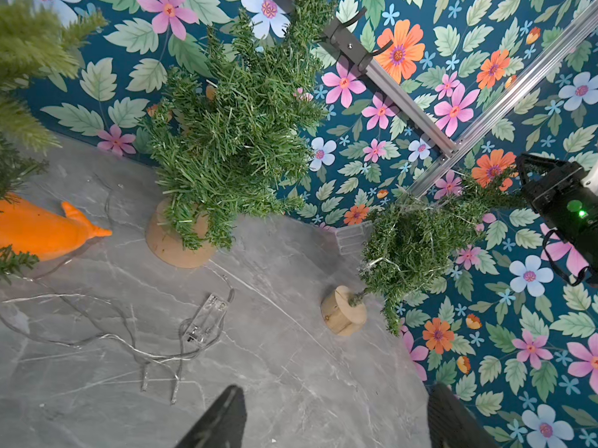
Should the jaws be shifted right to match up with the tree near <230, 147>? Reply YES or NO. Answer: NO
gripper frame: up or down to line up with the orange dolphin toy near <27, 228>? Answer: down
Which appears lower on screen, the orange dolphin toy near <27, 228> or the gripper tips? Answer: the gripper tips
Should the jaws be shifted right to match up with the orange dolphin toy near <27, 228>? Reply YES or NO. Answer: NO
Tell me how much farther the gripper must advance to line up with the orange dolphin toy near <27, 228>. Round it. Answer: 22 cm
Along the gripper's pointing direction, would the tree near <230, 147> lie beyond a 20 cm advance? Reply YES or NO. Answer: YES
